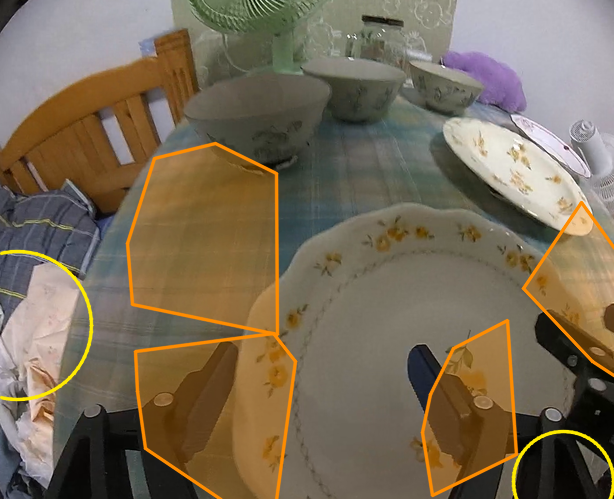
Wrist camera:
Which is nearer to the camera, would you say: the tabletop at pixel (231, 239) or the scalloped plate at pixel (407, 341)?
scalloped plate
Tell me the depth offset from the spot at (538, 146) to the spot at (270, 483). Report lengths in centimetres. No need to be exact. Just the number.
-19
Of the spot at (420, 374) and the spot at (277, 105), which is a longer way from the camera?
spot at (277, 105)
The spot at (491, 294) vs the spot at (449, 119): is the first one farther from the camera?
No
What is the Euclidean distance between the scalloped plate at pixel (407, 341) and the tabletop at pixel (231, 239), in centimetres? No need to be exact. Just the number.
14
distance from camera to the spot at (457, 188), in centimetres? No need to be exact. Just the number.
23
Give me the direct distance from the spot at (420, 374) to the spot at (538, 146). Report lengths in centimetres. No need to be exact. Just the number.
40
